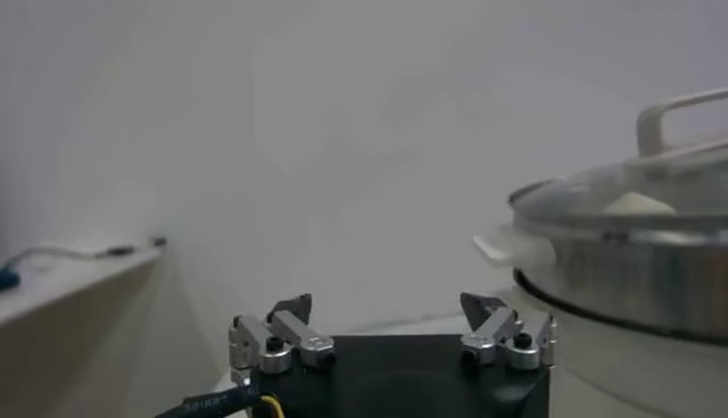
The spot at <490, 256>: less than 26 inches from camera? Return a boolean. True
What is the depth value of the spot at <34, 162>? 24.2 inches, roughly.
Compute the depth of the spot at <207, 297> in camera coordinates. Somewhere near 25.1 inches.
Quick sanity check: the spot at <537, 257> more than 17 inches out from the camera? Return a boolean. False
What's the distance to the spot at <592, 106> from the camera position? Maybe 23.1 inches.
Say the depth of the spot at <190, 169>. Roughly 24.1 inches.
